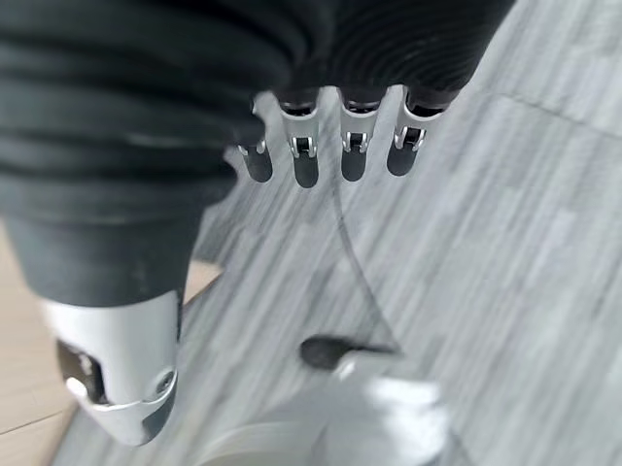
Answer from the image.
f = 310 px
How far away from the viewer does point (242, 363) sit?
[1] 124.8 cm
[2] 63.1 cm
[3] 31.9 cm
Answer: 2
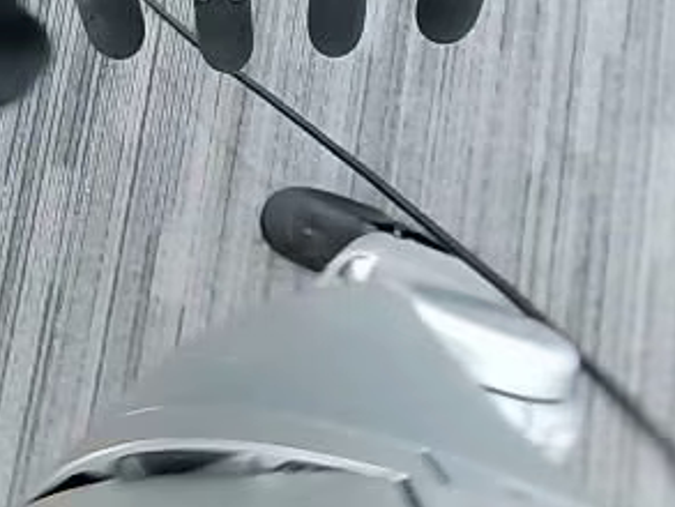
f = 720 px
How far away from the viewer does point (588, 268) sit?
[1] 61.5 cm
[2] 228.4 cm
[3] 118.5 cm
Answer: 1
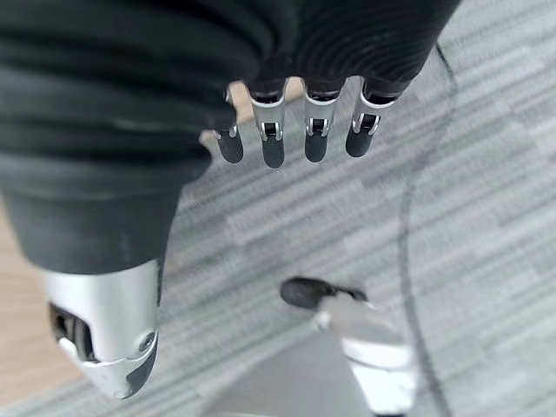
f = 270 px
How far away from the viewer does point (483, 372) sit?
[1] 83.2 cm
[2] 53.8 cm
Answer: 2
